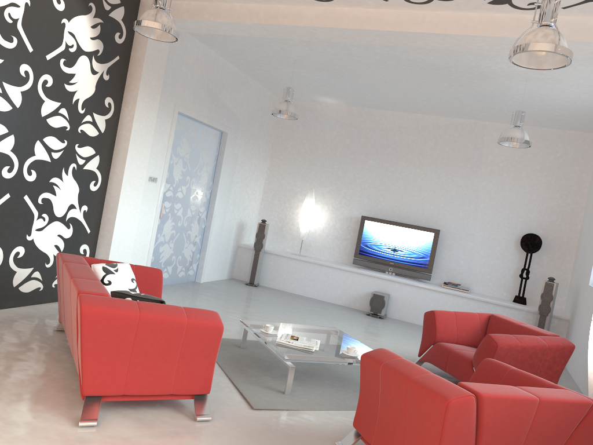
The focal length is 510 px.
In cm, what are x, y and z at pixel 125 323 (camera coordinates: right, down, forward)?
(-103, 61, 309)

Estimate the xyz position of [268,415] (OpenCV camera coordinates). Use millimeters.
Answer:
(-199, 1362, 3633)

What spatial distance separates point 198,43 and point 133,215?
2643mm

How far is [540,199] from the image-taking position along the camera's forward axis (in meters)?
8.29

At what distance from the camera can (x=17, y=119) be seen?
4.70 meters

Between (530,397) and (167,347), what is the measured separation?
212 cm

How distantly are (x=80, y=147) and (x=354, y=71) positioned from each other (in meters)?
3.78

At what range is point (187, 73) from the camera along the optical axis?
275 inches

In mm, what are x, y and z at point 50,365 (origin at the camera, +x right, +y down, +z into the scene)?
(-1818, 1053, 3789)

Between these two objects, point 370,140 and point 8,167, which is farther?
point 370,140

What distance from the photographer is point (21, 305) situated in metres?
5.14

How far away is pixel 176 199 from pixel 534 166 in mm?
5708

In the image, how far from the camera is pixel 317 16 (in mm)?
5145

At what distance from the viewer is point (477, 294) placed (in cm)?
839

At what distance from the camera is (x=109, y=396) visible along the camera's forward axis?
3.17 m

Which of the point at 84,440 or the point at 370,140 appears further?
the point at 370,140

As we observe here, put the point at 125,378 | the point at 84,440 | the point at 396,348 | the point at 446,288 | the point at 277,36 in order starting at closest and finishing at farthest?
the point at 84,440 < the point at 125,378 < the point at 277,36 < the point at 396,348 < the point at 446,288

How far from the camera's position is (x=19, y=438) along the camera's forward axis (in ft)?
8.96

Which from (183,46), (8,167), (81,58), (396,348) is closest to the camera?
(8,167)

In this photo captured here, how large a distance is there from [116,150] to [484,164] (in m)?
5.88

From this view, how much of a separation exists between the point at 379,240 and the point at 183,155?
12.0 feet

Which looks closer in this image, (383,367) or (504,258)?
(383,367)

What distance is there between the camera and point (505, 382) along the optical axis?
3377 mm
